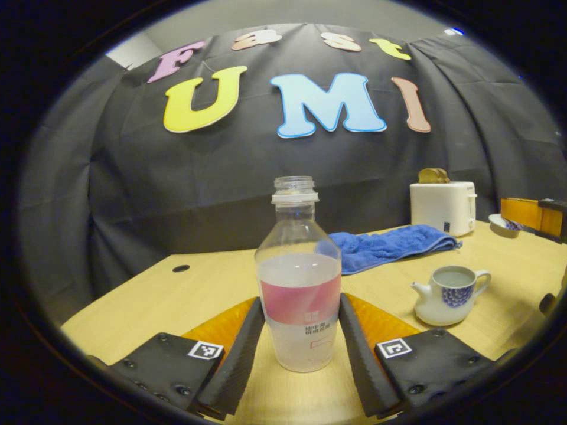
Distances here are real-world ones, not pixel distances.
how far between pixel (170, 227) and pixel (352, 248)
23.7 inches
Estimate the camera's range to pixel (352, 248).
14.9 inches
Roughly how far is pixel (230, 167) from pixel (222, 226) in the actual scene?
8.3 inches
Which sits further from the lens, pixel (222, 226) or pixel (280, 207)?
pixel (222, 226)
Any idea how far pixel (203, 163) is from pixel (430, 298)?
25.6 inches
Need to know if pixel (230, 167) is further from the camera than pixel (430, 298). Reply YES or NO.
YES
